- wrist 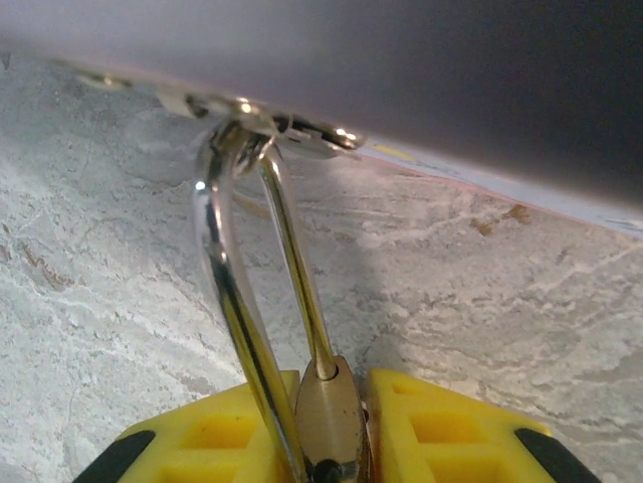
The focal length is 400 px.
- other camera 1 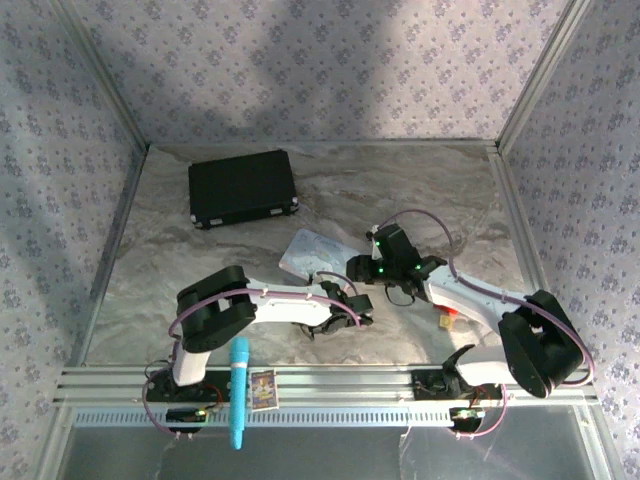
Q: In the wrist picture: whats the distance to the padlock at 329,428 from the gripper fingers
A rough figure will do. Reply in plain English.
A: roughly 0.02 m
